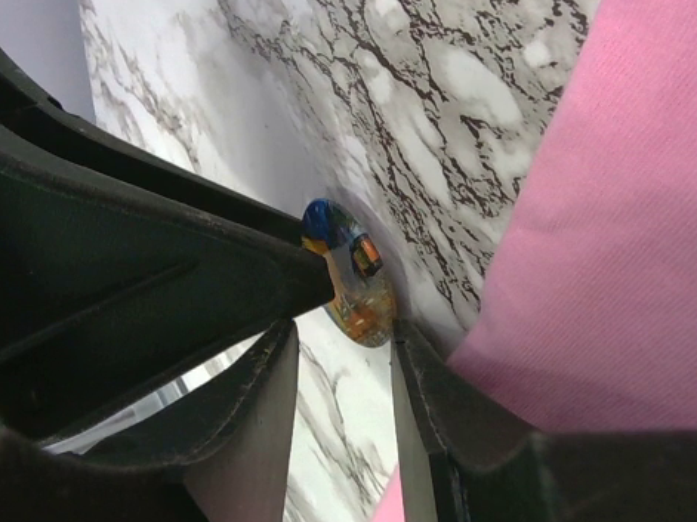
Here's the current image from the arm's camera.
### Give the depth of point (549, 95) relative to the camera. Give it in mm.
Approximately 94 mm.

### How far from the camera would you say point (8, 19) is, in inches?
Approximately 14.6 in.

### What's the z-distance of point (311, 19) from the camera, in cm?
Approximately 14.5 cm.

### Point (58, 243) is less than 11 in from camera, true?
Yes.

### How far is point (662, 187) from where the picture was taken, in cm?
Approximately 8.0 cm.

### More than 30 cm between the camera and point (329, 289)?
No.

